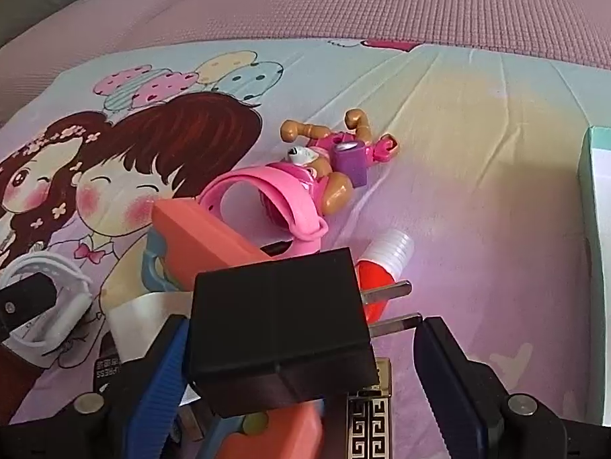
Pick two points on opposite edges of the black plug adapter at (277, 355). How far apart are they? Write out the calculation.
Physical size ≈ 4.5 cm
Opposite edges: (261, 262), (287, 407)
Size in the image = √((287 − 261)² + (407 − 262)²) = 147 px
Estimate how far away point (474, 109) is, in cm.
23.9
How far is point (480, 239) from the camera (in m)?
0.179
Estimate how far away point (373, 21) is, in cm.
37.8
